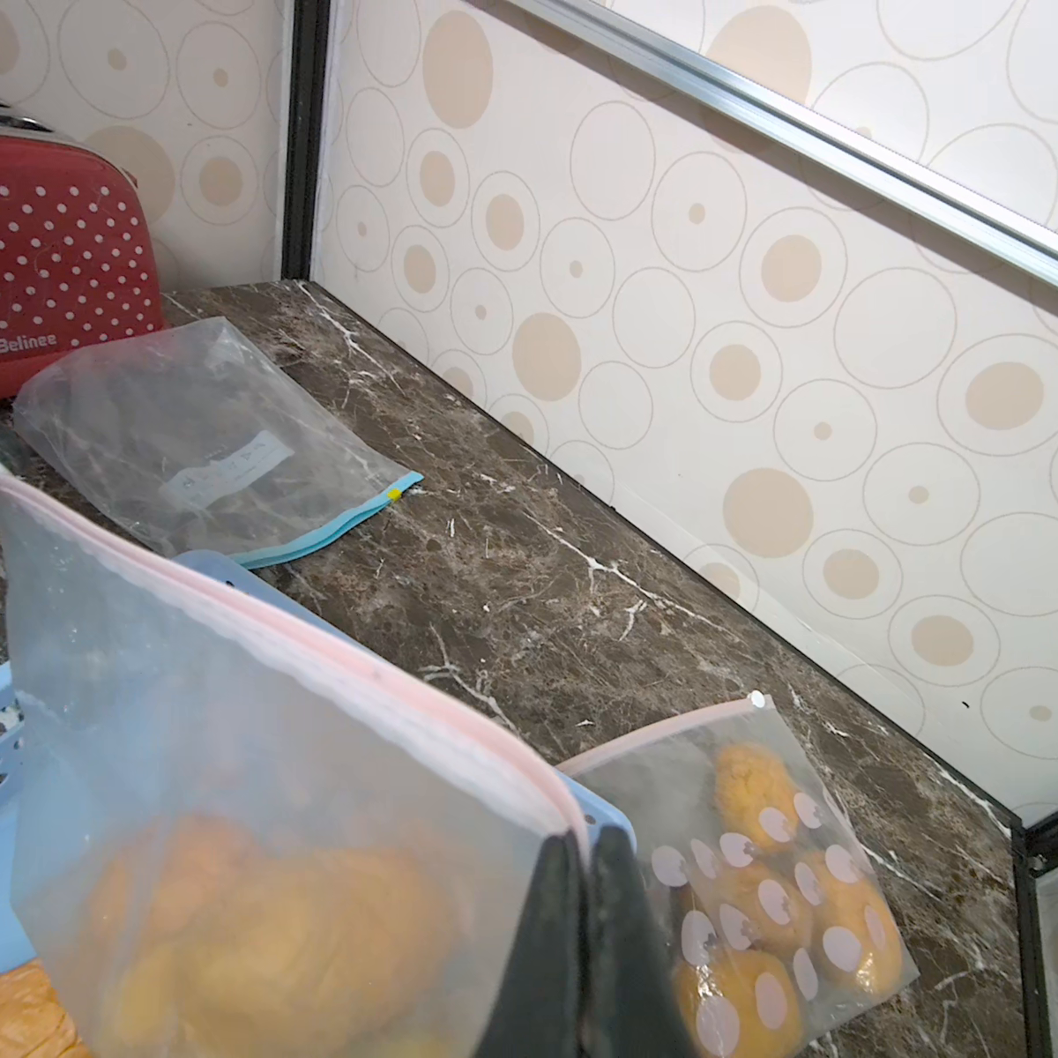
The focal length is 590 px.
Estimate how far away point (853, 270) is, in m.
0.560
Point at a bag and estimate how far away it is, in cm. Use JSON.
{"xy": [167, 420], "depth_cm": 54.1}
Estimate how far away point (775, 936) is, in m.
0.374
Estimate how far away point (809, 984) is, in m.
0.364
